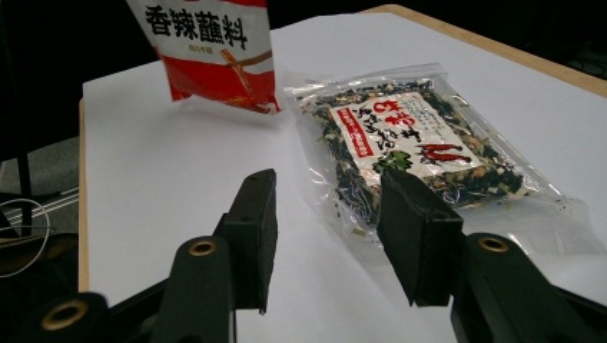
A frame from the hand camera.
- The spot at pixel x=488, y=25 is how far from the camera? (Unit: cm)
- 135.9cm.
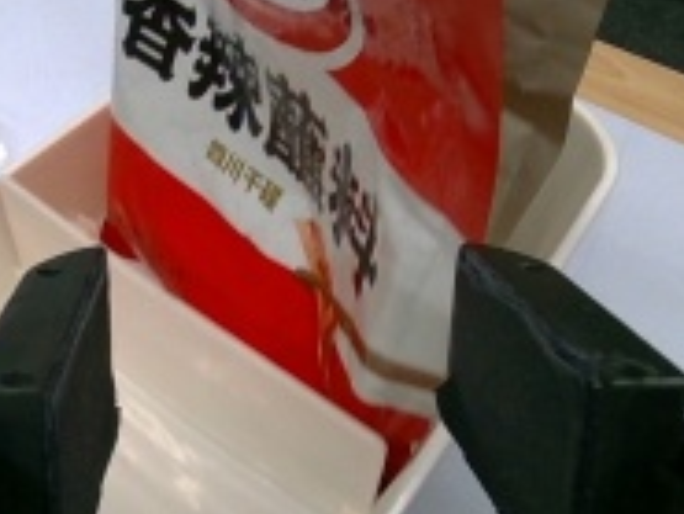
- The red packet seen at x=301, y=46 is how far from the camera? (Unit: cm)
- 15.8cm.
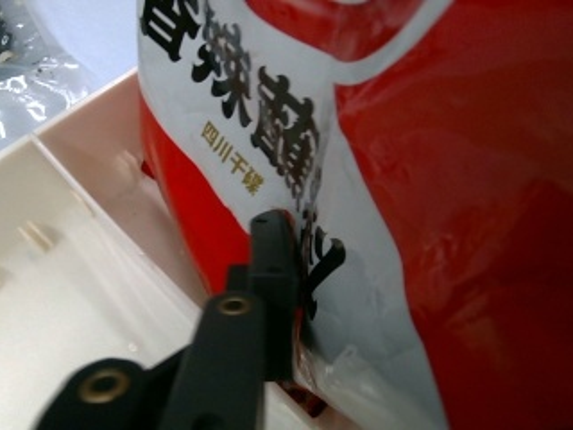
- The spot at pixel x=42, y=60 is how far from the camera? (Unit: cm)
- 19.6cm.
